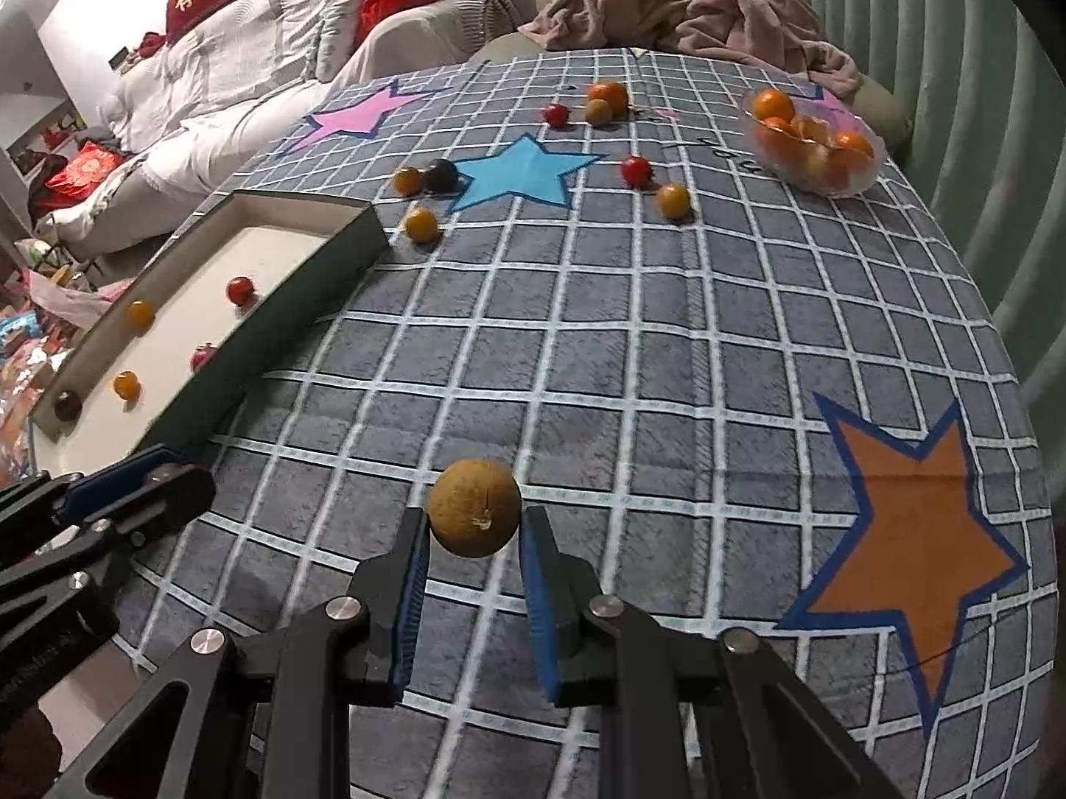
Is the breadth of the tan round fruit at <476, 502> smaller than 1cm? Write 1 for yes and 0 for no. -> 0
